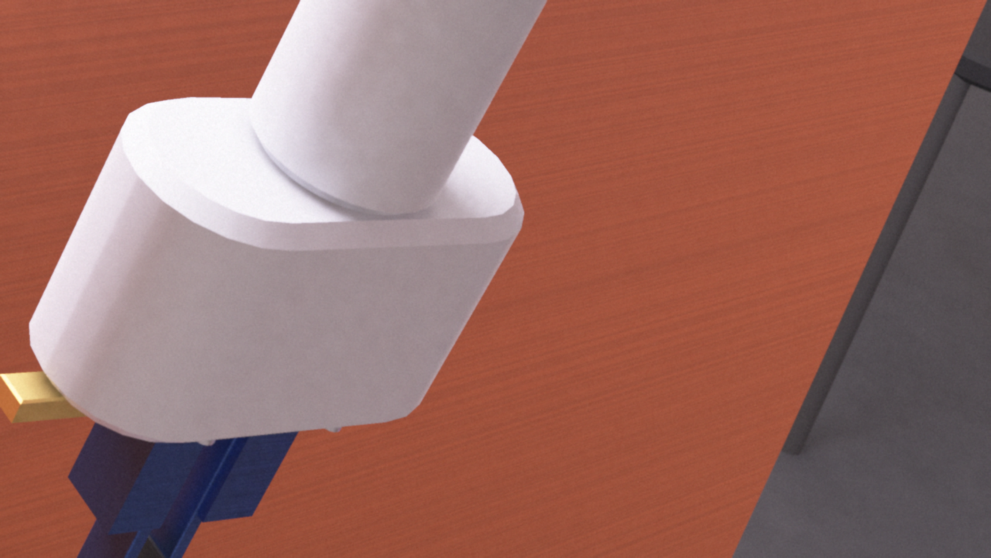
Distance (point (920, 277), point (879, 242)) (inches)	24
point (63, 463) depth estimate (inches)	29
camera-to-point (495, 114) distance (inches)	31
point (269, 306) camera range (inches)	20
